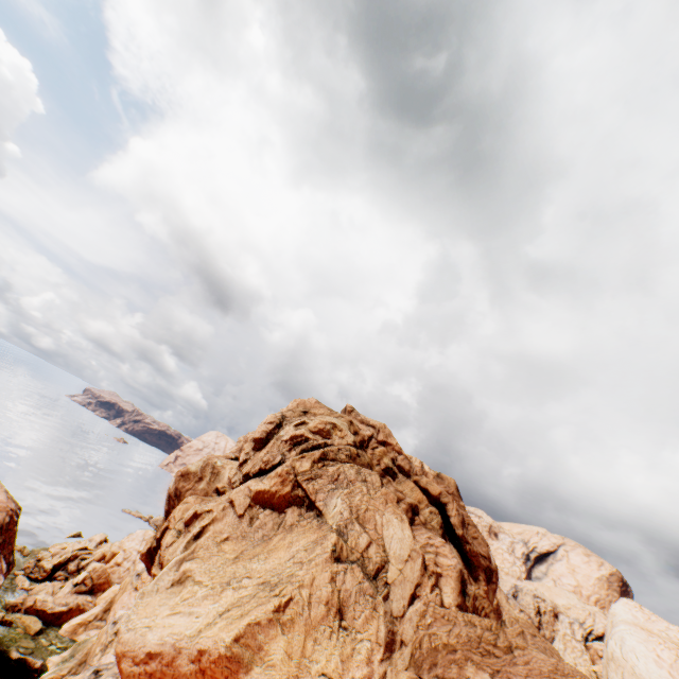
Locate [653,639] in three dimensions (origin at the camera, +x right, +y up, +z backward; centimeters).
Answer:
(2371, -2266, -2567)

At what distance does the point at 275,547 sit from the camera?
1049 inches

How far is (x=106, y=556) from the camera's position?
52.9 meters

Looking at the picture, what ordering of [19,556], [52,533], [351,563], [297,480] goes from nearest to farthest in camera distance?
[351,563] → [297,480] → [19,556] → [52,533]

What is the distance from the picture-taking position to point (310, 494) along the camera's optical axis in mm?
30047

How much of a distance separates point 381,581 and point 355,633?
417 centimetres

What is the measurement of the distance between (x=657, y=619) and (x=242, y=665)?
35497 millimetres

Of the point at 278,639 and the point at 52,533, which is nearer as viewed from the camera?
the point at 278,639

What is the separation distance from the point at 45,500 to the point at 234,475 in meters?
69.0

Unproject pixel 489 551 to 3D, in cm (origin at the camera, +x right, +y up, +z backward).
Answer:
(1814, -2558, -4103)

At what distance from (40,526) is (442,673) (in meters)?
75.6

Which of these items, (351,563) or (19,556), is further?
(19,556)

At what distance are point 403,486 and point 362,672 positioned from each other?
675 inches

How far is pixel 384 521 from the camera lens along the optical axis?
98.3ft

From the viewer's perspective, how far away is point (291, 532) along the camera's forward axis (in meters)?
28.0

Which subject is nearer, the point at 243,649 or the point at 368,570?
the point at 243,649

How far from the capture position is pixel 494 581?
38969 mm

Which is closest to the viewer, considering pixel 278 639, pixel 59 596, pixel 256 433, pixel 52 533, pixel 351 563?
pixel 278 639

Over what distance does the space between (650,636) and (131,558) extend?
6312cm

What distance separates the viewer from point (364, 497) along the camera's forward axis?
30.9 meters

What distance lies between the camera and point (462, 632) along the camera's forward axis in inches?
947

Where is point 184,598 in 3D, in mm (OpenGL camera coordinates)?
(-10487, -17502, -22906)

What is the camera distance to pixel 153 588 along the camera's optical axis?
2377 cm
